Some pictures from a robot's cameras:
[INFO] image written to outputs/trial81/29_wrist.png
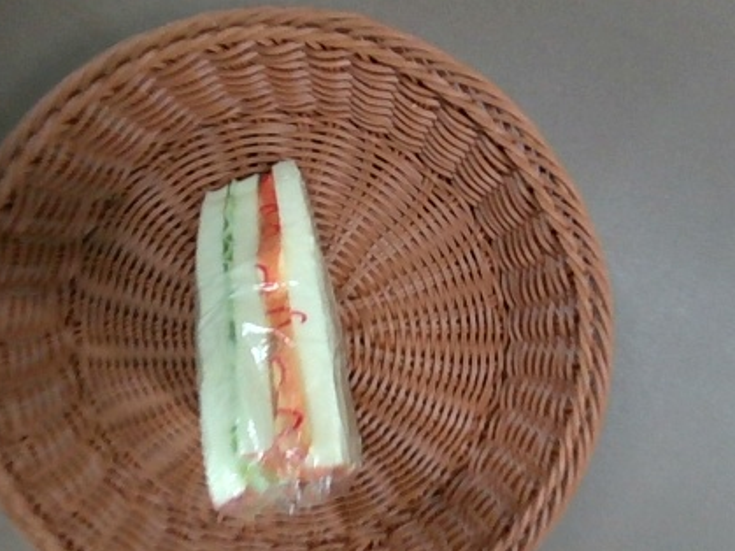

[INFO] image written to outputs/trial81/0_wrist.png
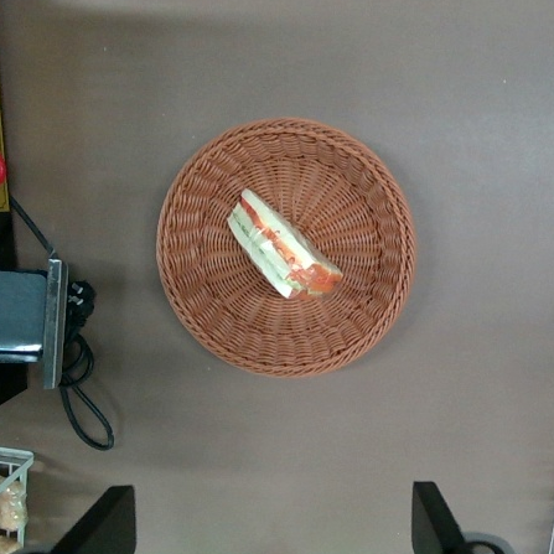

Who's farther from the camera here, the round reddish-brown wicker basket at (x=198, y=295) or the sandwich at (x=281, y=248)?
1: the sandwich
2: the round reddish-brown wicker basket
2
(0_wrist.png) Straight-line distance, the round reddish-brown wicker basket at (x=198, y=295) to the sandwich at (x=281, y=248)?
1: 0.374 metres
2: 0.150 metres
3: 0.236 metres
2
